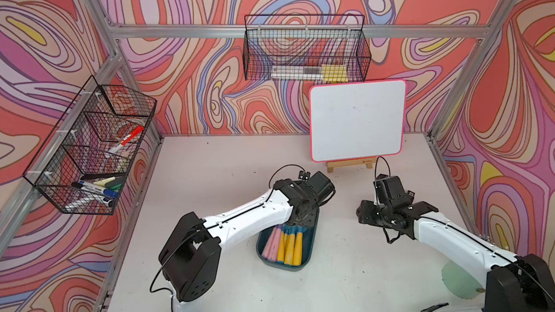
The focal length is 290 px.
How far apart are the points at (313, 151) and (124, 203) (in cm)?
69.6
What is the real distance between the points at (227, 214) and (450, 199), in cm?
86.9
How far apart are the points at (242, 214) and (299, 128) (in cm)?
78.1
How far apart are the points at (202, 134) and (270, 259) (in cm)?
67.3
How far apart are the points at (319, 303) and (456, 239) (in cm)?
44.3
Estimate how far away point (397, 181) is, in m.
0.70
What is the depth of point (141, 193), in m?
1.10
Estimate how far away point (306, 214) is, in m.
0.64
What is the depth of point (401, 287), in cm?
84.1
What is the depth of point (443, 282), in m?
0.85
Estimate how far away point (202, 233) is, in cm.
50.6
